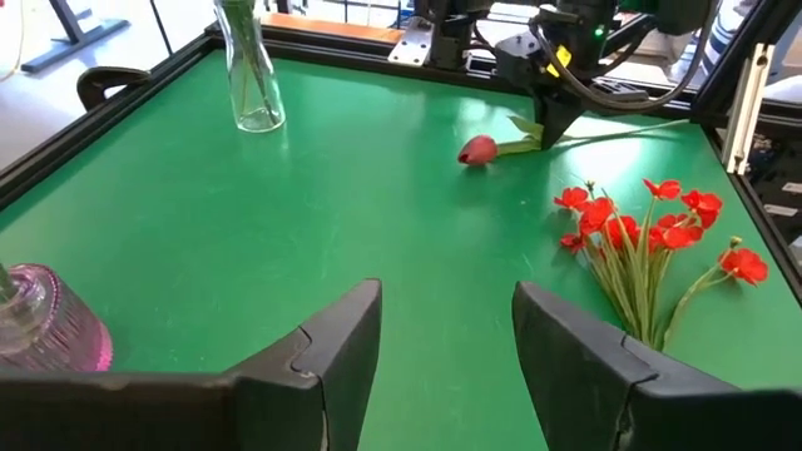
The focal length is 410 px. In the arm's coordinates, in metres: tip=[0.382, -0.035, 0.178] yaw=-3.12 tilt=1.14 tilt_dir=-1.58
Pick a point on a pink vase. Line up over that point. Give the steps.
Pink vase: pixel (54, 333)
Spot straight below the gripper: below the image
Gap right in the image: about -0.203 m
Gap up in the image: about 0.057 m
Image right, in the arm's axes = (cos(yaw), sin(yaw)) = (cos(-3.12), sin(-3.12)) = (-1.000, -0.022)
Image up, in the arm's axes = (-sin(yaw), cos(yaw)) = (0.022, -1.000)
Move = gap right * image right + gap up * image up = -0.203 * (-1.000, -0.022) + 0.057 * (0.022, -1.000) = (0.204, -0.053) m
New position = tip + move = (0.382, -0.035) + (0.204, -0.053) = (0.586, -0.088) m
Length of the move = sqrt(0.204^2 + (-0.053)^2) = 0.211 m
Lined up before moving (within 0.02 m)? 0.211 >= 0.02, so no
